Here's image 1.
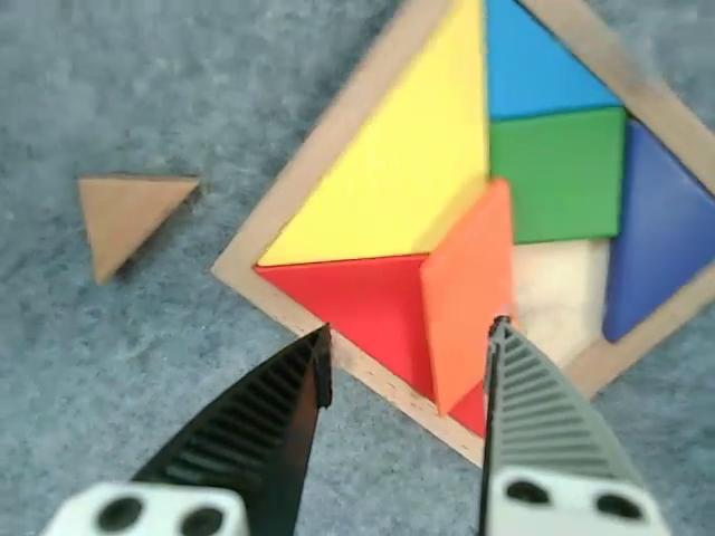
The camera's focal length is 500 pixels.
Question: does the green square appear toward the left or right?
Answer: Right.

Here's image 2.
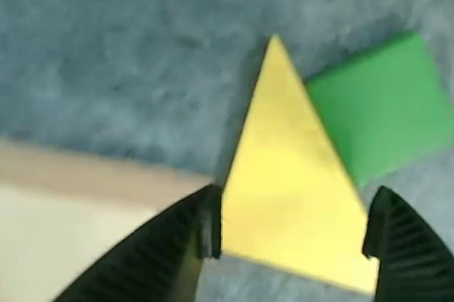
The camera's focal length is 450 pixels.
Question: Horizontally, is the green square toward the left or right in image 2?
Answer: Right.

